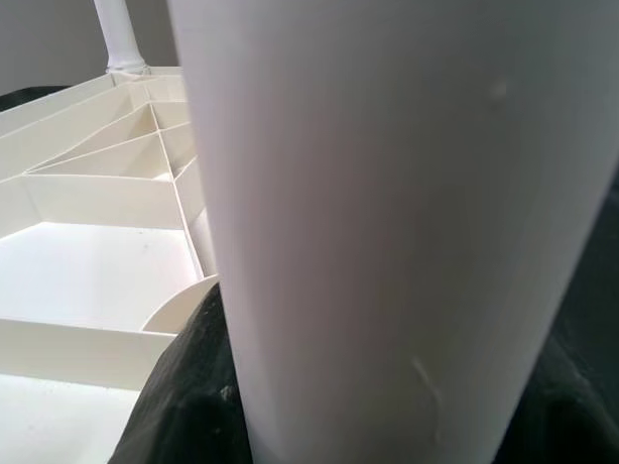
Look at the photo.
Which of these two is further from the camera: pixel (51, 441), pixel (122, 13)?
Pixel (122, 13).
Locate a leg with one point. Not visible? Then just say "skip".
(373, 213)
